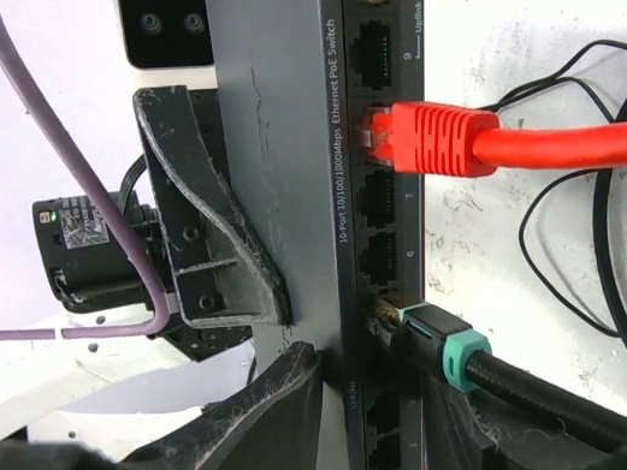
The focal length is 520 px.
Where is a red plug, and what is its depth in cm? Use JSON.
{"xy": [419, 135], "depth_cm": 9.8}
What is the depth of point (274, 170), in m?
0.149
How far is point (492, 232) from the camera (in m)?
0.333
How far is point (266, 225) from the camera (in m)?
0.166
